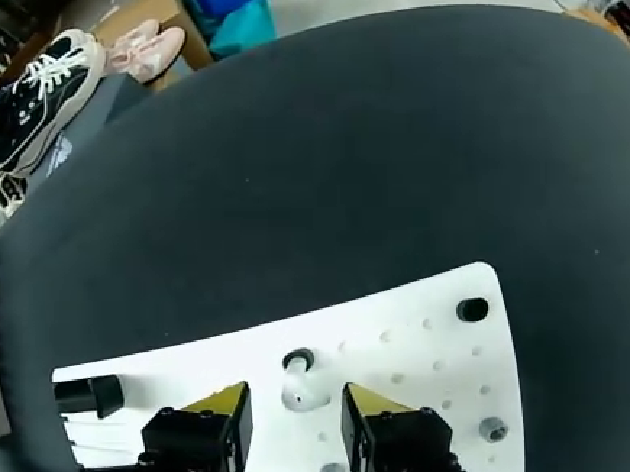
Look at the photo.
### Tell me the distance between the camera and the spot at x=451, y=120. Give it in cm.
15.7 cm.

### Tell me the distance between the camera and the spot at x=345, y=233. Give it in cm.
15.0 cm.

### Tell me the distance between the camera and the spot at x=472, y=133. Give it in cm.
15.3 cm.

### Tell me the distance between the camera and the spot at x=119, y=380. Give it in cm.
14.1 cm.

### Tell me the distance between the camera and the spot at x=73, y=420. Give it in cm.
13.9 cm.

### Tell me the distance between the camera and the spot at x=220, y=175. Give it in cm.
16.9 cm.

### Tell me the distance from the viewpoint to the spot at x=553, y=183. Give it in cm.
13.9 cm.

